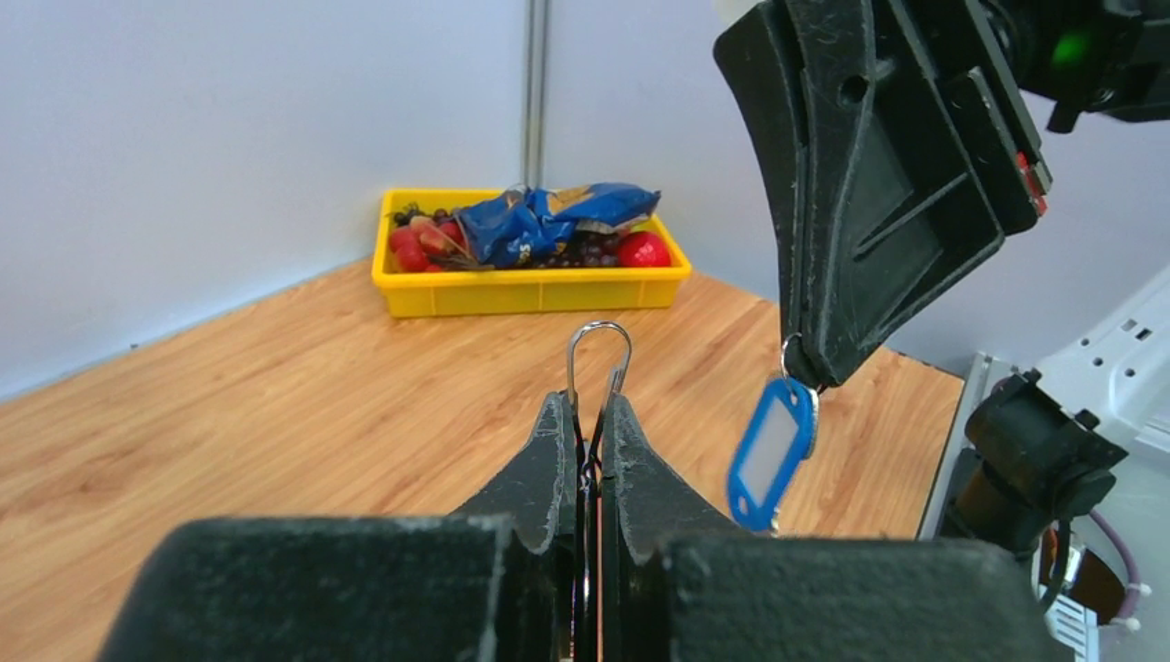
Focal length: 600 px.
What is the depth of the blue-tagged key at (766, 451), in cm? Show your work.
Physical span ~ 1.7 cm
Opposite edges: (741, 440), (798, 466)
Apparent span = sqrt((798 - 741)**2 + (466 - 440)**2) = 63 px
Distance from the camera = focal length * physical span / apparent span = 600 * 1.7 / 63 = 16.2 cm
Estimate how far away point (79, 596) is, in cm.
39.8
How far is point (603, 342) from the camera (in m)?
0.694
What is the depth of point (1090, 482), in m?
0.417
